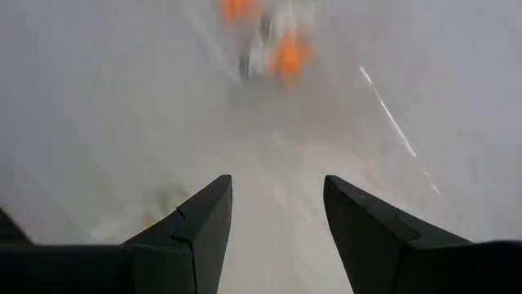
<question>Robot, is the small trinket at (277,49) under 20 cm from your finger tips? Answer yes or no.</question>
<answer>yes</answer>
